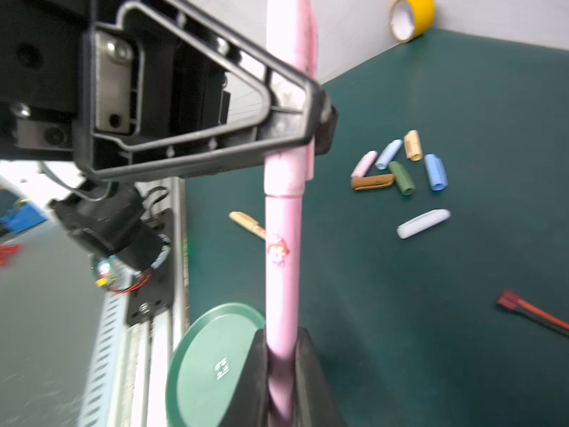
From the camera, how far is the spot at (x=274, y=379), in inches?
Approximately 3.2 inches

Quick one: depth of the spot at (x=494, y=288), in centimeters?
Approximately 23.3 centimeters

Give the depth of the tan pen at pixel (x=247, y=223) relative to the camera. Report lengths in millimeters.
Approximately 369 millimeters

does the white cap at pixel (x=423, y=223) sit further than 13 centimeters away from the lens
Yep

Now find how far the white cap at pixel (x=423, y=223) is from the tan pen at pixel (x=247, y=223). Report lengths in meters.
Approximately 0.235 meters

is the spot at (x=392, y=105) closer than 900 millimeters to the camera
Yep

